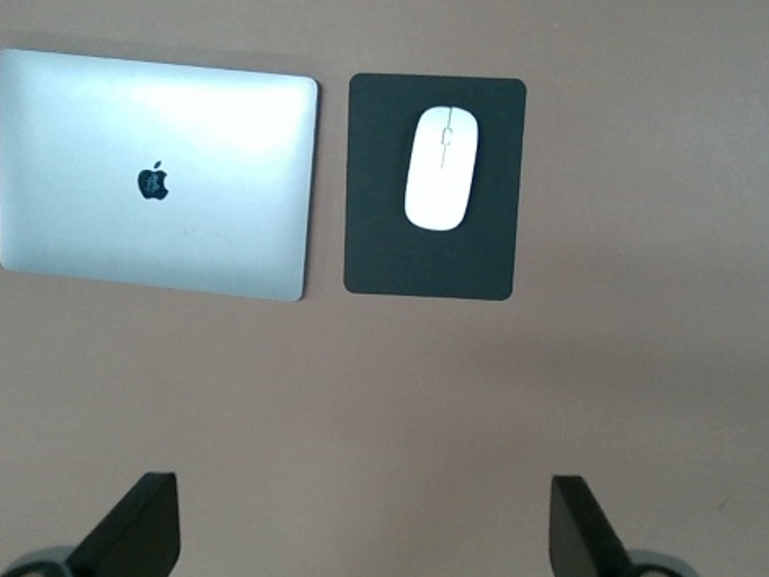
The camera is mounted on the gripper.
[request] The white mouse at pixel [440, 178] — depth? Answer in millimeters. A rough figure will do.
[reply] approximately 585 mm
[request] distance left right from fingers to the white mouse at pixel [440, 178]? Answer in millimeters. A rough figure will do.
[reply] right 43 mm
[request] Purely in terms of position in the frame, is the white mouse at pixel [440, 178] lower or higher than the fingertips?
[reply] higher
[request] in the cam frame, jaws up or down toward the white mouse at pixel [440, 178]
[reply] up
